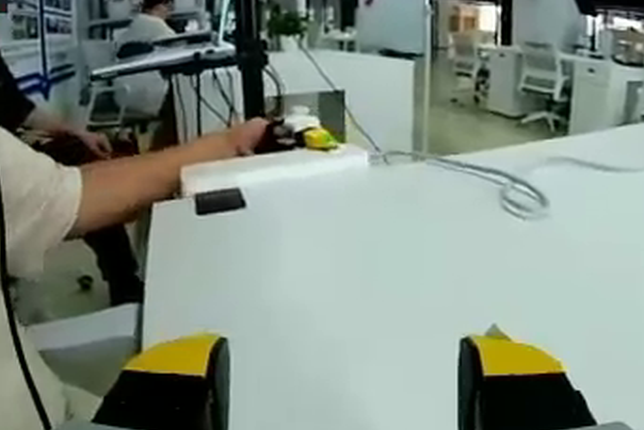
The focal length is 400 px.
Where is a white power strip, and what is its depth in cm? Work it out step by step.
Position in the image: (283, 165)
Opposite edges: (181, 182), (368, 154)
Apparent span = √((368 - 181)² + (182 - 154)²) = 189 px
Physical span ≈ 22.6 cm
Distance = focal length × physical span / apparent span = 400 × 22.6 / 189 = 47.8 cm
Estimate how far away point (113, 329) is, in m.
0.315
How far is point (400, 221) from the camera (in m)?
0.355
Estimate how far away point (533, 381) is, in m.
0.077
